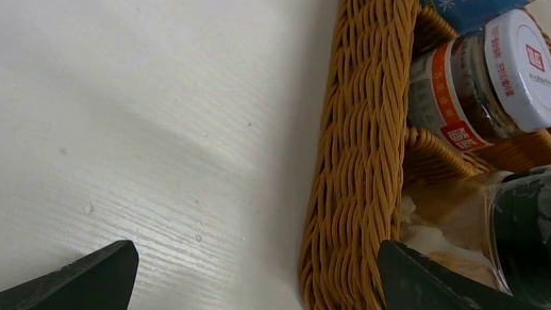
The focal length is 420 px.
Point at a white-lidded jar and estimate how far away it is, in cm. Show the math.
Pixel: (485, 88)
Opposite edges: (463, 36), (496, 140)
Apparent span = sqrt((496 - 463)**2 + (140 - 36)**2) = 109 px
Actual span ~ 5.6 cm
Distance = focal length * actual span / apparent span = 420 * 5.6 / 109 = 21.6 cm
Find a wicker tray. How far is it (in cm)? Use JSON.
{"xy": [372, 155], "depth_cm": 19.8}
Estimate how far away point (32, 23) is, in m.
0.166
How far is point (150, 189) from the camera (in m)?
0.183
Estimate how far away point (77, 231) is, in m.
0.162
